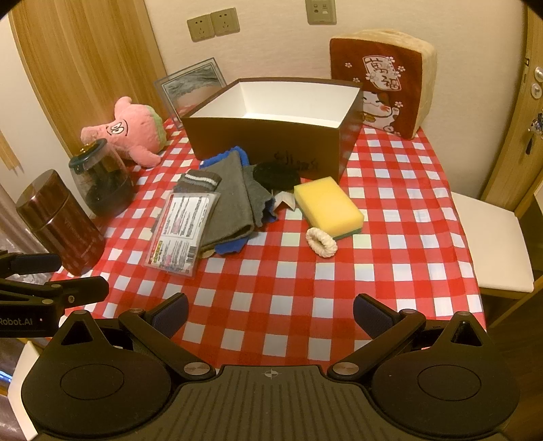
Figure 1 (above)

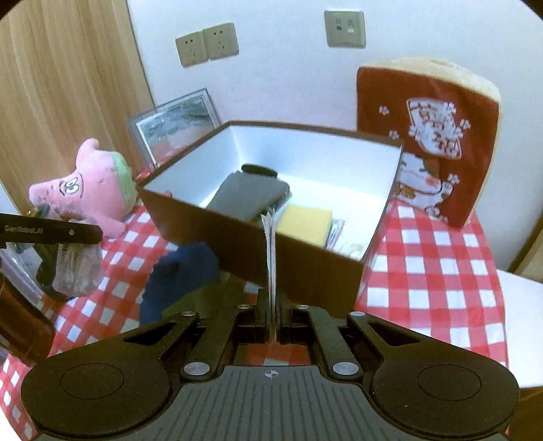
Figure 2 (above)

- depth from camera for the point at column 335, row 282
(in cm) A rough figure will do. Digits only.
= 23
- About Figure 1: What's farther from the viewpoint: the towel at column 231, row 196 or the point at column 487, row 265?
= point at column 487, row 265
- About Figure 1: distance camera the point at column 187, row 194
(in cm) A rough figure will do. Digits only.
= 42
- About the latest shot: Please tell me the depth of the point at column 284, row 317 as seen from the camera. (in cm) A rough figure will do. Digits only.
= 10
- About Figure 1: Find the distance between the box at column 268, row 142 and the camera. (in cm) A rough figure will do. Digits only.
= 44
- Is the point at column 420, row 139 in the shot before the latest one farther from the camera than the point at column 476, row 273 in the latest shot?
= yes
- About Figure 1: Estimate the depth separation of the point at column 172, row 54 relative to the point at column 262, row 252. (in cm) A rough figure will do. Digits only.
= 30
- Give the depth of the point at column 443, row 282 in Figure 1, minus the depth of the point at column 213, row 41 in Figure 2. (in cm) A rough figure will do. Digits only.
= -19
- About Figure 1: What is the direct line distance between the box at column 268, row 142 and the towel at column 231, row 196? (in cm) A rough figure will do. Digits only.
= 13
